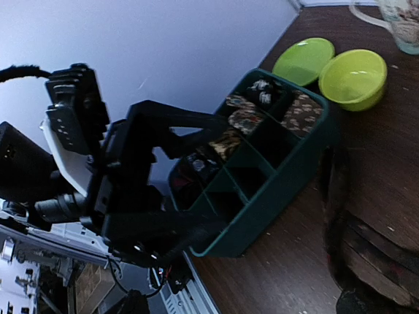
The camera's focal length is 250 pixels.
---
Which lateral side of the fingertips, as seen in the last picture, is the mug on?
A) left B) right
B
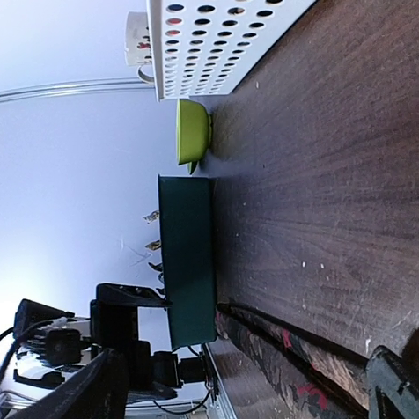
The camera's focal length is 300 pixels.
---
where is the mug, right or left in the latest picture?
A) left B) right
A
